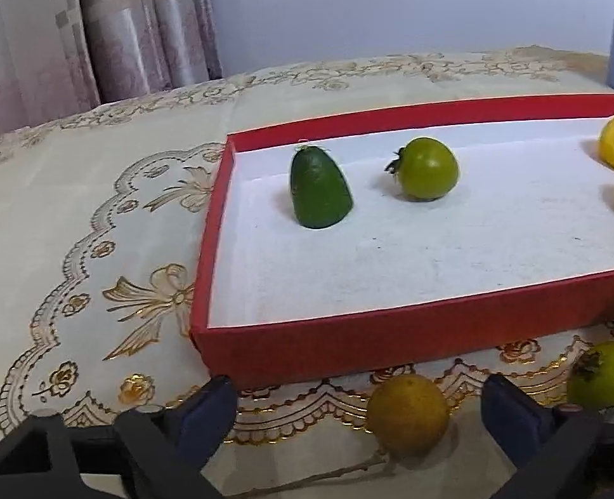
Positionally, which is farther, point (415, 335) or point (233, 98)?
point (233, 98)

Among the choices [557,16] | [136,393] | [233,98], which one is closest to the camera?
[136,393]

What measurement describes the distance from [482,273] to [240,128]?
0.276 metres

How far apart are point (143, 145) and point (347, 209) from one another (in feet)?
0.828

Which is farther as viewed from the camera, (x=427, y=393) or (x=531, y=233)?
(x=531, y=233)

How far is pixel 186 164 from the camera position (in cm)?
37.0

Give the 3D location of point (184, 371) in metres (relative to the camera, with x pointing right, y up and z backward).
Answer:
(-0.053, -0.051, -0.192)

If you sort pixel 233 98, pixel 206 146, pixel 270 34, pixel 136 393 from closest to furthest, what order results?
pixel 136 393 < pixel 206 146 < pixel 233 98 < pixel 270 34

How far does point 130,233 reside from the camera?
0.293 metres

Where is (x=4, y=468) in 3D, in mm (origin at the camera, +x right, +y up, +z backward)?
(-62, -42, -74)

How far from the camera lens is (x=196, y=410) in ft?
0.365

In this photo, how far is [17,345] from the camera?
220 millimetres

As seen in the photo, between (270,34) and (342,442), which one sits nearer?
(342,442)

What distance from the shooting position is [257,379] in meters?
0.174

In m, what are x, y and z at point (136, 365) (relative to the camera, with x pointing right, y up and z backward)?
(-0.077, -0.051, -0.198)

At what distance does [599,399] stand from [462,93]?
0.359 metres

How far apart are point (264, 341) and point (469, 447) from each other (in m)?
0.080

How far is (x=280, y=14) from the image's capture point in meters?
1.158

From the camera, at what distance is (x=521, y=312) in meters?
0.161

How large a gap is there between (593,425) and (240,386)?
0.427 ft

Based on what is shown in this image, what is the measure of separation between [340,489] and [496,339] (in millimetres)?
82

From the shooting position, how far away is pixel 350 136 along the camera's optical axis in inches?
12.45

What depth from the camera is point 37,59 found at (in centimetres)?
70.6
